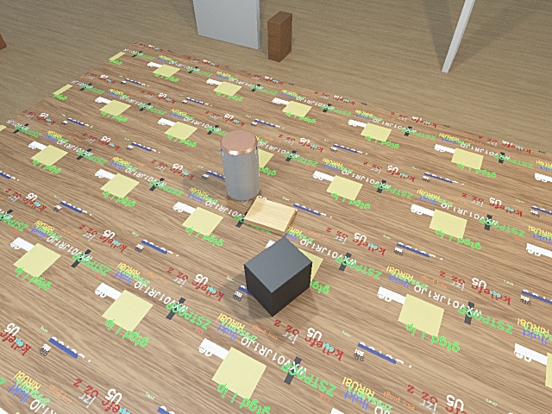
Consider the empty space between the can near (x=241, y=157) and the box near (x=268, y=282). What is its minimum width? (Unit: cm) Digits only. 15.3
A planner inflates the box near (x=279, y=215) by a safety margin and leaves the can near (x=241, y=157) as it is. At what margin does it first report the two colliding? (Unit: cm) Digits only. 0.9
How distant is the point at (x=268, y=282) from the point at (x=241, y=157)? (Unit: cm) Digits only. 22.7
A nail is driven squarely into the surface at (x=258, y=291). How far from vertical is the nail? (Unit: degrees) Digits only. 90
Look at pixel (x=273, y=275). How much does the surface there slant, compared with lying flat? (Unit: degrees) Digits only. 0
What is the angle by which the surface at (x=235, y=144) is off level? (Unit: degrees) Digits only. 0
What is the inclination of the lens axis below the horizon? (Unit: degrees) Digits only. 48
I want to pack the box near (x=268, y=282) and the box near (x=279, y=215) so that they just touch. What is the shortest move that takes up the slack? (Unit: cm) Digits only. 5.5
